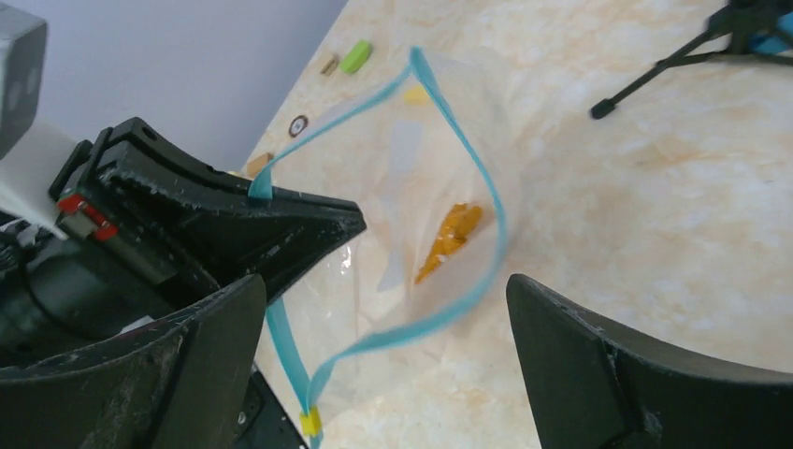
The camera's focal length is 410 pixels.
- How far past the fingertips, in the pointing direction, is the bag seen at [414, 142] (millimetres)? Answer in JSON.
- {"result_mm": 328}
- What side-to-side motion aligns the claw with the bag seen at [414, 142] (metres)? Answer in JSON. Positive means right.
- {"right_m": 0.027}
